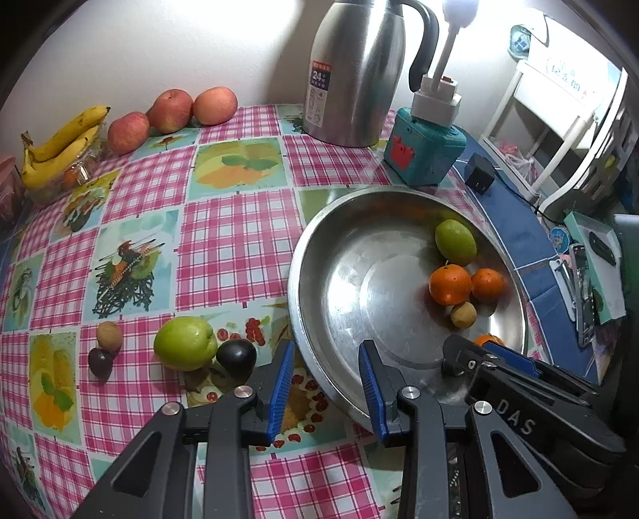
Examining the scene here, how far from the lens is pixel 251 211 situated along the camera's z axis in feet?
0.75

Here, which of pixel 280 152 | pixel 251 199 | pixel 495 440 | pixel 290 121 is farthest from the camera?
pixel 290 121

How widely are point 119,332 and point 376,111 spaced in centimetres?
38.0

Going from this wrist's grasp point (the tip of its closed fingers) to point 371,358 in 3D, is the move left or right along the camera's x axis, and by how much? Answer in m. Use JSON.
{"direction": "right", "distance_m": 0.021}

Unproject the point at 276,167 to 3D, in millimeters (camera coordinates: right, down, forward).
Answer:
(-56, -134, 263)

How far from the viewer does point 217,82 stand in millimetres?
283

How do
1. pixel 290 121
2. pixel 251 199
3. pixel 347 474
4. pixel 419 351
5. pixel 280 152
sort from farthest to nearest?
pixel 290 121, pixel 280 152, pixel 251 199, pixel 419 351, pixel 347 474

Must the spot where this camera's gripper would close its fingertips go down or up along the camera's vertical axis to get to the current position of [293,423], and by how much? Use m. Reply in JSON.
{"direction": "down", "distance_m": 0.066}

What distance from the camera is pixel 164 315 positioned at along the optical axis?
0.17 m

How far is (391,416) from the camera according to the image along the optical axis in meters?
0.07

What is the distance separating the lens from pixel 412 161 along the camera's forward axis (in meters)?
0.25

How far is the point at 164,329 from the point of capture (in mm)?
138

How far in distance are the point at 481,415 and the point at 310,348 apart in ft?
0.35

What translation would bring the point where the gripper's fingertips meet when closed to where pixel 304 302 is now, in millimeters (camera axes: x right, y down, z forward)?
(-13, -20, 38)

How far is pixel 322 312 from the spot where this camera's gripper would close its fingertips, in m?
0.06

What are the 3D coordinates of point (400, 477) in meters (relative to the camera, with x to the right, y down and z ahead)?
(0.057, 0.146, 0.133)

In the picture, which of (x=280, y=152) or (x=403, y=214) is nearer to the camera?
(x=403, y=214)

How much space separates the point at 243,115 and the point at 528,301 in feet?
1.67

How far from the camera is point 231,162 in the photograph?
0.848 ft

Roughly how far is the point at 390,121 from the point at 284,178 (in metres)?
0.27

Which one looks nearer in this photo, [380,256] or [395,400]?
[395,400]

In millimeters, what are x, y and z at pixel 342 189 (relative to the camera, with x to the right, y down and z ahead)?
(21, -103, 260)

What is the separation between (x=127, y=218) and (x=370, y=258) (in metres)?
0.27

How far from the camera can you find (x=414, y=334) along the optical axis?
196 millimetres

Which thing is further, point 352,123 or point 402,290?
point 352,123

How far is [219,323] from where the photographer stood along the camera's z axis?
17.7 cm

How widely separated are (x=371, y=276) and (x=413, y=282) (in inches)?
1.66
